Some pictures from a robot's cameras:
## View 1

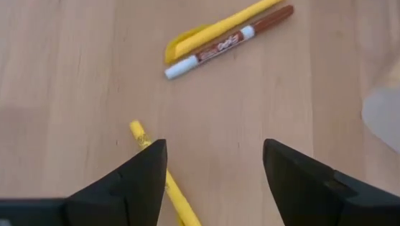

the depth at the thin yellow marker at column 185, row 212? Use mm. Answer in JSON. {"value_mm": 185}
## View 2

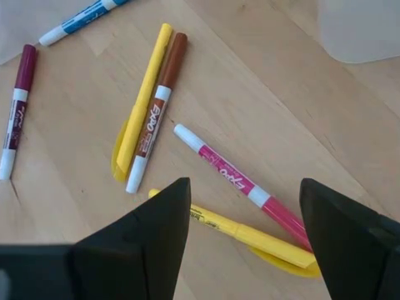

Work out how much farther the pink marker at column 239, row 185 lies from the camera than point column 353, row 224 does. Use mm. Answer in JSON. {"value_mm": 121}
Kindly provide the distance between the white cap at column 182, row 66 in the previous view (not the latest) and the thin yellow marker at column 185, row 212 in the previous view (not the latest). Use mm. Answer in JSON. {"value_mm": 121}
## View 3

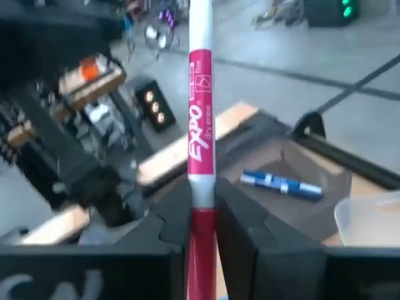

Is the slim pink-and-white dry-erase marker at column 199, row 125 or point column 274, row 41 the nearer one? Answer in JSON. {"value": "slim pink-and-white dry-erase marker at column 199, row 125"}
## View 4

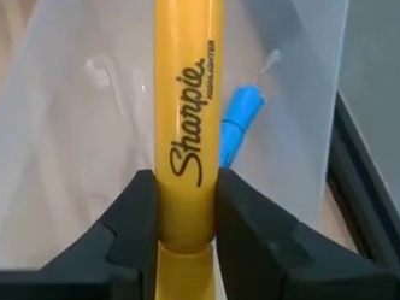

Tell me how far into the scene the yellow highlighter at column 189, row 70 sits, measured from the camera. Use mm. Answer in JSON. {"value_mm": 93}
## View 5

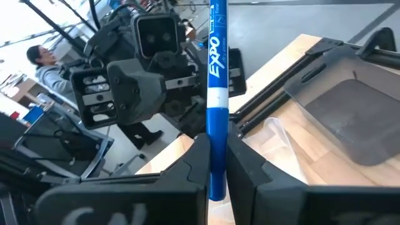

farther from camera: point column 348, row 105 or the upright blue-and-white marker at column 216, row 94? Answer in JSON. {"value": "point column 348, row 105"}
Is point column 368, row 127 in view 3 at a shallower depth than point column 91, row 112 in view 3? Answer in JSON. {"value": true}
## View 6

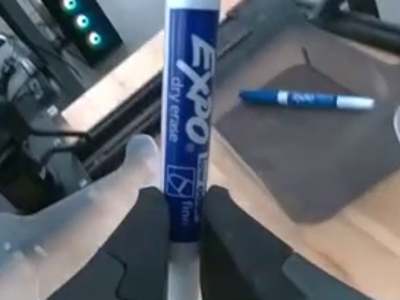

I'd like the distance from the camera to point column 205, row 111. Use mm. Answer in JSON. {"value_mm": 97}
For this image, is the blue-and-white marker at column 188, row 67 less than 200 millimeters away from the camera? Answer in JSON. {"value": true}
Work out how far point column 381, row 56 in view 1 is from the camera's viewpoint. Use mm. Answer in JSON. {"value_mm": 236}
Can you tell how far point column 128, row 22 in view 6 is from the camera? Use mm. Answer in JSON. {"value_mm": 2776}
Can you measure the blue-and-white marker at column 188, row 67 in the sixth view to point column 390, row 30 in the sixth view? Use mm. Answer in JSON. {"value_mm": 433}
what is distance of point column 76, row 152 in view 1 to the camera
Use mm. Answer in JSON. {"value_mm": 188}
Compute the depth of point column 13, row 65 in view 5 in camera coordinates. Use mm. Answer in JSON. {"value_mm": 2939}
